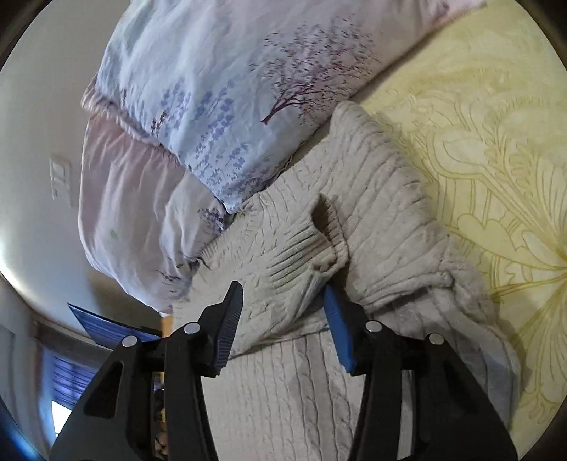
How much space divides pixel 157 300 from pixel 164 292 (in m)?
0.053

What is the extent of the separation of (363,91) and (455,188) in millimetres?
148

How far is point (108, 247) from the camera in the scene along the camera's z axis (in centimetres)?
34.9

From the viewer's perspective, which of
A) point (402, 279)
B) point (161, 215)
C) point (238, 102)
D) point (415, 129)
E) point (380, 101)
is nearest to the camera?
point (402, 279)

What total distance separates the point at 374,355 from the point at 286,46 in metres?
0.216

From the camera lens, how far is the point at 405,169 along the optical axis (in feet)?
0.325

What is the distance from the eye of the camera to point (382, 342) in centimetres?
6.6

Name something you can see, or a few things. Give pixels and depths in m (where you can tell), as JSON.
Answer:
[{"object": "sweater", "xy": [372, 220], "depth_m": 0.111}, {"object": "switch plate", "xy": [60, 179]}]

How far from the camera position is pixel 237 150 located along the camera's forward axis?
226mm

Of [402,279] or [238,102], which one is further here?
[238,102]

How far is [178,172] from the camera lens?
309 millimetres

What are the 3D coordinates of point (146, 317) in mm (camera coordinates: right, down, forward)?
(-701, 444, 901)

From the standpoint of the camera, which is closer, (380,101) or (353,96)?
(380,101)

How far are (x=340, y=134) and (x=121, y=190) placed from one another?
0.350 metres

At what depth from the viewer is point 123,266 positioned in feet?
1.248

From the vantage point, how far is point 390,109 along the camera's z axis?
0.481 feet

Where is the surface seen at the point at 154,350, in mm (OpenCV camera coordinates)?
(-50, 47, 65)

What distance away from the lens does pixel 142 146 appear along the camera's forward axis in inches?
10.79
